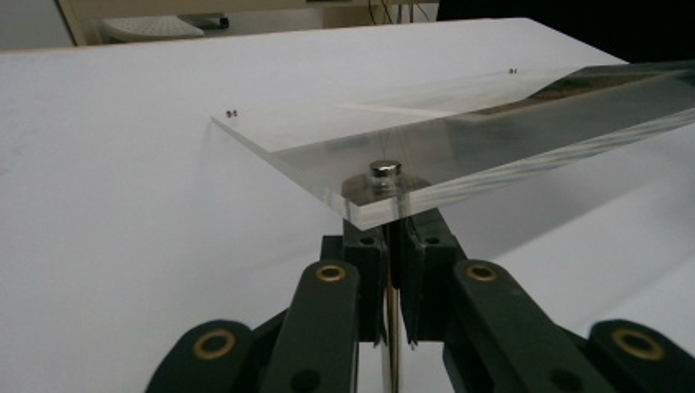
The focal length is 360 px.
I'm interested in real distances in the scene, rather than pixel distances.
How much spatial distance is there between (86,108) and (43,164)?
0.069 m

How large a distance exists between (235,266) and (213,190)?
6.1 cm

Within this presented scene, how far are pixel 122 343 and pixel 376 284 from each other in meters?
0.132

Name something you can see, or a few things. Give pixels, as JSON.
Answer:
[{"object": "thin metal post", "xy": [387, 176]}]

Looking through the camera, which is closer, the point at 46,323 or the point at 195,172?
the point at 46,323

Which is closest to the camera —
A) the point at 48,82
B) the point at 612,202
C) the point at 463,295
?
the point at 463,295

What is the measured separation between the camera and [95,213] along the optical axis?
201 mm

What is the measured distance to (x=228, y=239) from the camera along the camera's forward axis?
19.7cm

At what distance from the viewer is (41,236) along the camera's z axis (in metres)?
0.186

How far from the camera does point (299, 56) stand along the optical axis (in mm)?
380

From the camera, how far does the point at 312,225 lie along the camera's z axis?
0.211m

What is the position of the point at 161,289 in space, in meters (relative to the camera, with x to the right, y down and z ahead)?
(-0.090, 0.045, 0.172)

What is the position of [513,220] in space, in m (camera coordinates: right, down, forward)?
(0.108, 0.015, 0.231)

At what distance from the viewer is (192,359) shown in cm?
5.3

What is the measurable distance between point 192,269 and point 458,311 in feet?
0.497

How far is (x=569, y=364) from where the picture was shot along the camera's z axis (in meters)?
0.048

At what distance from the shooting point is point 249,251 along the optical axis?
0.193m

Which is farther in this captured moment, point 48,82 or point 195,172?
point 48,82
